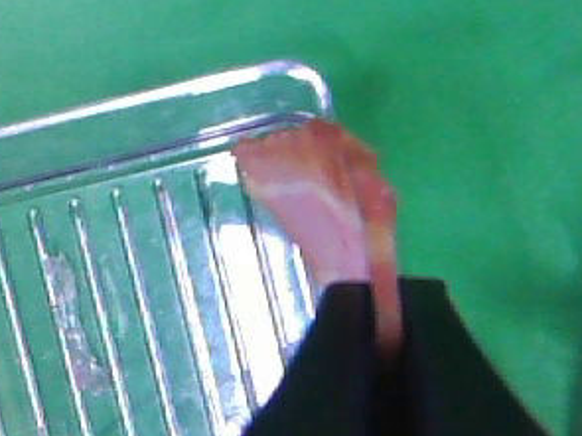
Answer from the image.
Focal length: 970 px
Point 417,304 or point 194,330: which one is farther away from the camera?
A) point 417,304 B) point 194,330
B
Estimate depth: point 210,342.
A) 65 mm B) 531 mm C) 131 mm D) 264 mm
D
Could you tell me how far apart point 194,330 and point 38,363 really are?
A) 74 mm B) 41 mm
B
